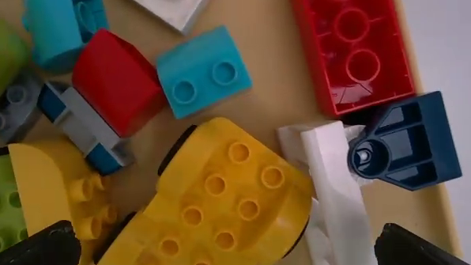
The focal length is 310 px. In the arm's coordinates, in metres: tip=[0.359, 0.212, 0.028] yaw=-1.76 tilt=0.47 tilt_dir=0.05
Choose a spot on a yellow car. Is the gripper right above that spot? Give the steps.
Yellow car: pixel (211, 212)
Spot straight below the gripper: (235, 212)
Gap right in the picture: about -0.009 m
Gap up in the picture: about 0.000 m
Picture right, in the arm's axes = (cos(yaw), sin(yaw)) = (cos(-1.76), sin(-1.76)) = (-0.188, -0.982)
Picture up, in the arm's axes = (-sin(yaw), cos(yaw)) = (0.982, -0.188)
Move = gap right * picture right + gap up * picture up = -0.009 * (-0.188, -0.982) + 0.000 * (0.982, -0.188) = (0.002, 0.009) m
Goal = tip + move = (0.359, 0.212) + (0.002, 0.009) = (0.361, 0.221) m
Length of the move = sqrt(0.002^2 + 0.009^2) = 0.009 m
Lined up (within 0.02 m)? 0.009 < 0.02, so yes
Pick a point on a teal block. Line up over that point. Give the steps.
Teal block: pixel (204, 72)
Spot straight below the gripper: (235, 212)
Gap right in the picture: about -0.010 m
Gap up in the picture: about 0.056 m
Picture right, in the arm's axes = (cos(yaw), sin(yaw)) = (cos(-1.76), sin(-1.76)) = (-0.188, -0.982)
Picture up, in the arm's axes = (-sin(yaw), cos(yaw)) = (0.982, -0.188)
Move = gap right * picture right + gap up * picture up = -0.010 * (-0.188, -0.982) + 0.056 * (0.982, -0.188) = (0.057, -0.001) m
Goal = tip + move = (0.359, 0.212) + (0.057, -0.001) = (0.416, 0.211) m
Length of the move = sqrt(0.057^2 + (-0.001)^2) = 0.057 m
Already lined up (within 0.02 m)? 0.057 >= 0.02, so no
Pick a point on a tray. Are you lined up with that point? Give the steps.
Tray: pixel (269, 70)
Spot straight below the gripper: (235, 212)
Gap right in the picture: about 0.015 m
Gap up in the picture: about 0.061 m
Picture right, in the arm's axes = (cos(yaw), sin(yaw)) = (cos(-1.76), sin(-1.76)) = (-0.188, -0.982)
Picture up, in the arm's axes = (-sin(yaw), cos(yaw)) = (0.982, -0.188)
Move = gap right * picture right + gap up * picture up = 0.015 * (-0.188, -0.982) + 0.061 * (0.982, -0.188) = (0.057, -0.026) m
Goal = tip + move = (0.359, 0.212) + (0.057, -0.026) = (0.416, 0.186) m
Length of the move = sqrt(0.057^2 + (-0.026)^2) = 0.063 m
Lined up (within 0.02 m)? 0.063 >= 0.02, so no
